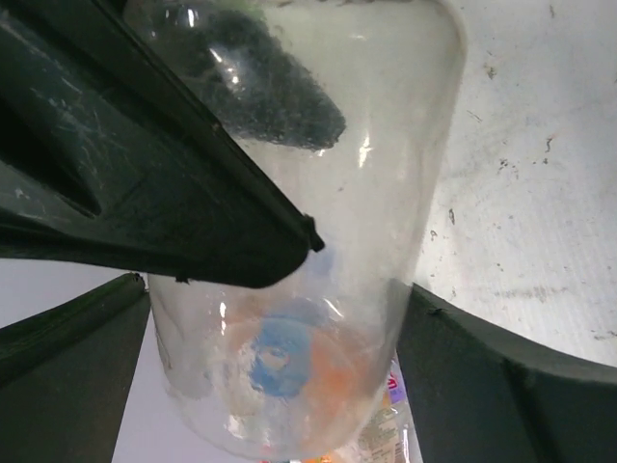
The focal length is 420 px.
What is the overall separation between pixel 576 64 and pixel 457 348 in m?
0.197

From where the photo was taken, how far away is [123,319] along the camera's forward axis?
0.121 m

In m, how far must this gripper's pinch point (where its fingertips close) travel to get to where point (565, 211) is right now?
0.179

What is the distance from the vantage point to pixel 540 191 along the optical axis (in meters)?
0.245

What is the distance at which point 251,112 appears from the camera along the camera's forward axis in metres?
0.140

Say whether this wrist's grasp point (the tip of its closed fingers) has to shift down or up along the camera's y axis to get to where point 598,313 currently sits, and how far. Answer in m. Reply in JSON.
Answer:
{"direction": "down", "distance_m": 0.025}

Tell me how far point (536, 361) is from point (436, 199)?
0.796 feet

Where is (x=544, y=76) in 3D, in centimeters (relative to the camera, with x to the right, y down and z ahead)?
(12.6, -8.3, 23.2)

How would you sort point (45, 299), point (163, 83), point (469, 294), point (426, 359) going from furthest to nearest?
point (45, 299)
point (469, 294)
point (426, 359)
point (163, 83)

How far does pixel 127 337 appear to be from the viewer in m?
0.124

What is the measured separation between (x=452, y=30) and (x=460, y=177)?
0.309ft

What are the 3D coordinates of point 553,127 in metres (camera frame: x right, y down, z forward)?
(0.132, -0.056, 0.233)

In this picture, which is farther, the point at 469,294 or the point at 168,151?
the point at 469,294

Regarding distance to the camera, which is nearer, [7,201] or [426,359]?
[7,201]

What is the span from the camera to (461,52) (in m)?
0.274

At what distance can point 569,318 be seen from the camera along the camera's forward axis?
0.241m

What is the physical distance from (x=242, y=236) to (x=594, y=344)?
0.241 metres

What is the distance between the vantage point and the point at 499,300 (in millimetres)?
279

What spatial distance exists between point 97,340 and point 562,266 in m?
0.239

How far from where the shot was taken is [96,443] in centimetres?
10.4

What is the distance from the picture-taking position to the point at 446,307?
0.370ft

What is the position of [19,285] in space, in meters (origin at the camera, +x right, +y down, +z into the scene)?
(-0.460, 0.085, 0.628)

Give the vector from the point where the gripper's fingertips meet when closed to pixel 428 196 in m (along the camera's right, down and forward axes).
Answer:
(0.103, -0.045, 0.165)

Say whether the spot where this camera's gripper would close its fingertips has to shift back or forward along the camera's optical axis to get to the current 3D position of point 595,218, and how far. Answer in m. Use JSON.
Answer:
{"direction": "forward", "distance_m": 0.074}

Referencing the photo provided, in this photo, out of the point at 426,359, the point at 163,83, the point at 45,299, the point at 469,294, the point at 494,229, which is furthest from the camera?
the point at 45,299

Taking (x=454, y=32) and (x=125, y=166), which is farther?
(x=454, y=32)
